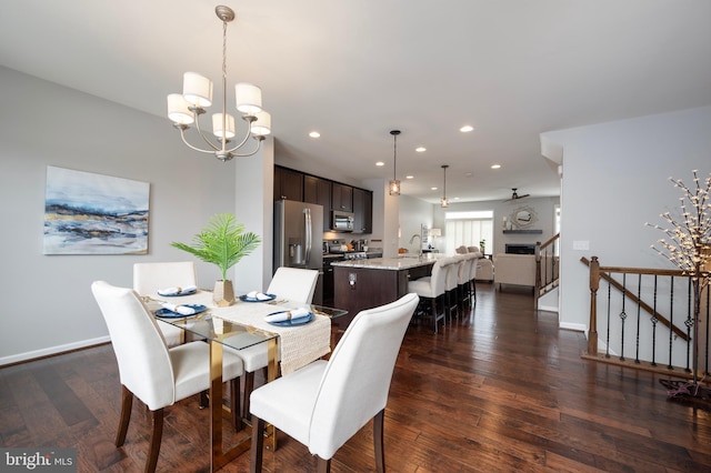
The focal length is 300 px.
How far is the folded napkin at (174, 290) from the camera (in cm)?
227.3
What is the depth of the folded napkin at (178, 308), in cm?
177.3
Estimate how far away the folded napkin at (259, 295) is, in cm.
216.4
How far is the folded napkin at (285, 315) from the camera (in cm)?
163.3
